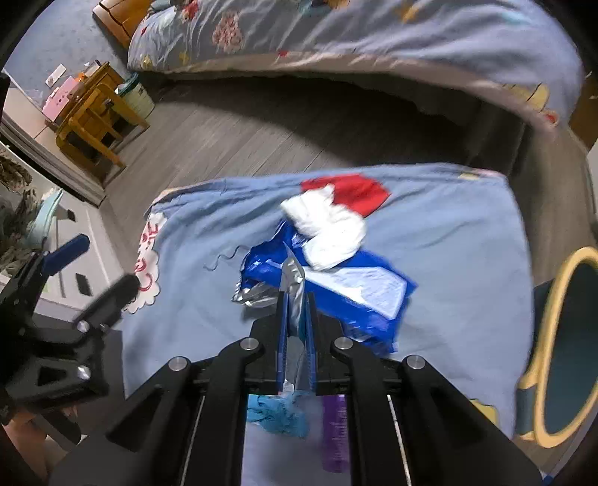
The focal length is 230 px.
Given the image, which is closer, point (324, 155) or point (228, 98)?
point (324, 155)

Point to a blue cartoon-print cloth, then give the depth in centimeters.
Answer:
(449,232), 19.4 centimeters

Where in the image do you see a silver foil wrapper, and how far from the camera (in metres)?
[293, 277], 0.124 metres

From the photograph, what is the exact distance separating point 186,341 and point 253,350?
20.4 centimetres

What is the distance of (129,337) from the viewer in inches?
9.44

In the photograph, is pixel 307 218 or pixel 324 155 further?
pixel 324 155

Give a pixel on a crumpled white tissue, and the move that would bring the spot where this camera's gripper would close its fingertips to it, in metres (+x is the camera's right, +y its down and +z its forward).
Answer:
(329,228), offset (0.029, -0.051, 0.073)

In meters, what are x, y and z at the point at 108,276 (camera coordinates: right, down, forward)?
(-0.574, 0.098, 0.529)

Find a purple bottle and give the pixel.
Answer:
(335, 434)

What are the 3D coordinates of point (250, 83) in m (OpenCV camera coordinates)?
(-0.190, -0.685, 0.787)

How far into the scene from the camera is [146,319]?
0.803 feet

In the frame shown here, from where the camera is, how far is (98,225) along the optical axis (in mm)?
709

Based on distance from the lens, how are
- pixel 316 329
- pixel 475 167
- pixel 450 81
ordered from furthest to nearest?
pixel 475 167
pixel 450 81
pixel 316 329

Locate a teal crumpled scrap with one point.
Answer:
(279, 413)

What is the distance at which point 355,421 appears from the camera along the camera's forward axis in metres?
0.04

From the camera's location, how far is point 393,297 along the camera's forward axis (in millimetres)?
154

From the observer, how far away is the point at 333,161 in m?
0.54

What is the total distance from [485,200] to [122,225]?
1.02m

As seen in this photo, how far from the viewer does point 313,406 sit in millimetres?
173

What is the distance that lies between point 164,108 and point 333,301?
4.528 feet

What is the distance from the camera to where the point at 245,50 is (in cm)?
46.2

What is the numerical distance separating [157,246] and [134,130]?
4.226ft

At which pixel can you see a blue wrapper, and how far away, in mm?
[355,288], 159 mm
